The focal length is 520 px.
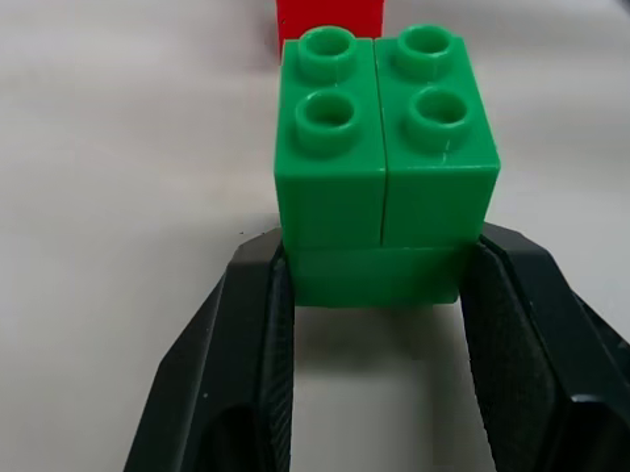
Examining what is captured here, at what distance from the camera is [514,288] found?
3.01 inches

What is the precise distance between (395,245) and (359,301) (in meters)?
0.015

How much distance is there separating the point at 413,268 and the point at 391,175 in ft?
0.076

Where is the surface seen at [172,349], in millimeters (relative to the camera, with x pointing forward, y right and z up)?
(73, -20, -16)

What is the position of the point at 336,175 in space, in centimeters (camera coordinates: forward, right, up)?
(7.6, 0.3, 0.9)

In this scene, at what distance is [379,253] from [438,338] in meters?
0.019

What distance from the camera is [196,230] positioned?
10.9 cm

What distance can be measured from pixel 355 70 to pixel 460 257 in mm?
37

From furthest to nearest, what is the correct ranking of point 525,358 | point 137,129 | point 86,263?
point 137,129, point 86,263, point 525,358

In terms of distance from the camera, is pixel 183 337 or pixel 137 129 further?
pixel 137 129

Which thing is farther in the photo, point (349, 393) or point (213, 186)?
point (213, 186)

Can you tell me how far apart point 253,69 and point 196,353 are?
0.099m

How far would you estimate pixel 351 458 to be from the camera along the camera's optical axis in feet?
0.272

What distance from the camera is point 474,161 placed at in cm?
7.5

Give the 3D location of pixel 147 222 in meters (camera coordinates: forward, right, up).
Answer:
(0.112, -0.036, 0.003)

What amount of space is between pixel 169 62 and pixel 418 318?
10.5cm

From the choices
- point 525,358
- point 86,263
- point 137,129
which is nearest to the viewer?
point 525,358

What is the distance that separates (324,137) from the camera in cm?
7.5

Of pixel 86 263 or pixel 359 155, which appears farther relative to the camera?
pixel 86 263

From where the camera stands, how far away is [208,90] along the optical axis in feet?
0.464

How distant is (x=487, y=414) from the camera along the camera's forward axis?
0.087 m

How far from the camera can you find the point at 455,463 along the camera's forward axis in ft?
0.270

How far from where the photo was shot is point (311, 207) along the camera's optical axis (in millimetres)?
80
